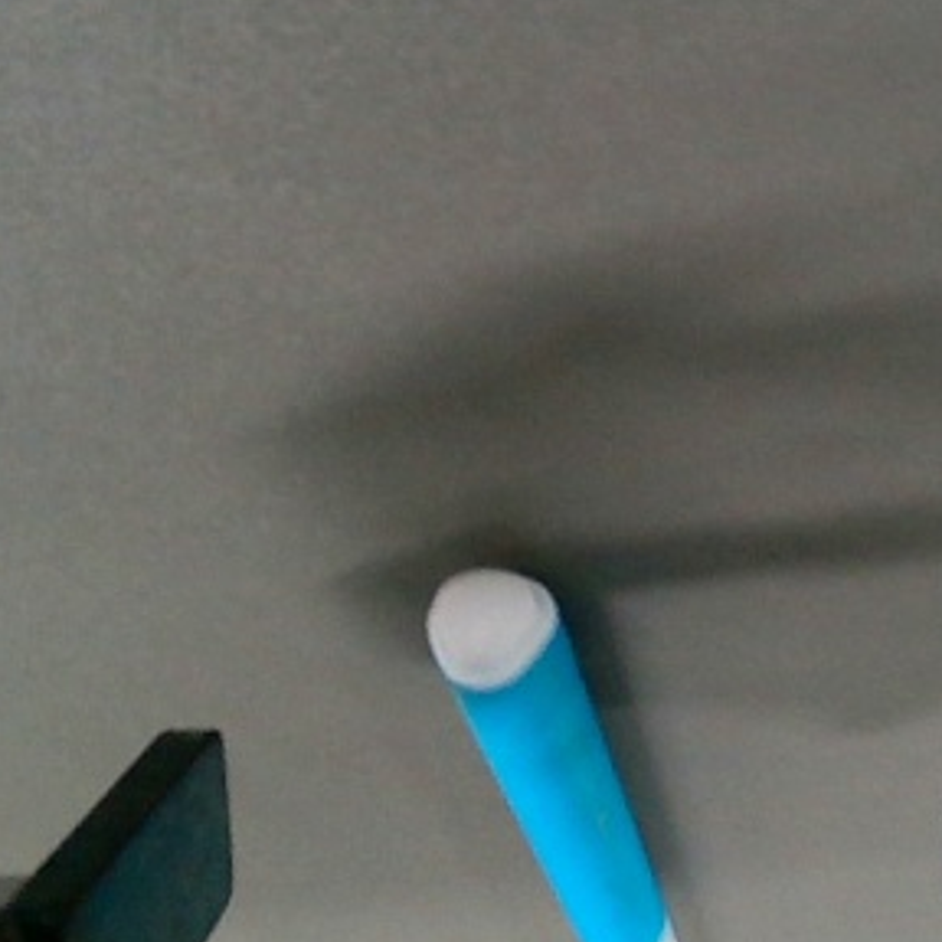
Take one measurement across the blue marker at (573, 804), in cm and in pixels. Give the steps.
Actual size ≈ 1.4 cm
Endpoints: (522, 830), (618, 782)
Apparent size = √((618 − 522)² + (830 − 782)²) = 107 px
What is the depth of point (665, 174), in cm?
10.8
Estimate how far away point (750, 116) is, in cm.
10.3
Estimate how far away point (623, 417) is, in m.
0.130
